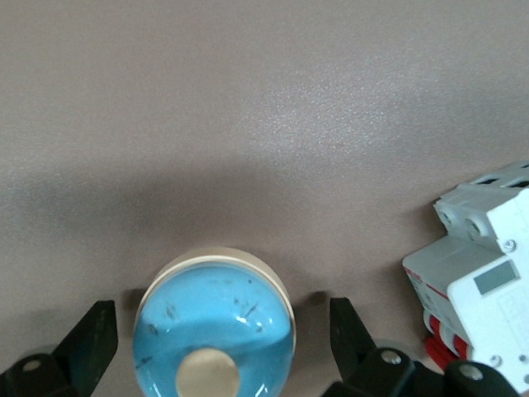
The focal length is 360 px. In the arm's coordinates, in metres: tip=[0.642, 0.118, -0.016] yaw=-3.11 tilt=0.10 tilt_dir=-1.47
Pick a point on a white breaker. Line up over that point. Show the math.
White breaker: pixel (476, 280)
Going straight down, the gripper lands at: (223, 305)
Error right in the image ~ 0.086 m
Error up in the image ~ 0.024 m
Image right, in the arm's axes = (cos(yaw), sin(yaw)) = (cos(-3.11), sin(-3.11)) = (-1.000, -0.032)
Image up, in the arm's axes = (-sin(yaw), cos(yaw)) = (0.032, -1.000)
Move = error right * image right + error up * image up = 0.086 * (-1.000, -0.032) + 0.024 * (0.032, -1.000) = (-0.085, -0.027) m
New position = tip + move = (0.642, 0.118) + (-0.085, -0.027) = (0.557, 0.091) m
Distance to move = sqrt((-0.085)**2 + (-0.027)**2) = 0.089 m
Already lined up (within 0.02 m)? 0.089 >= 0.02, so no
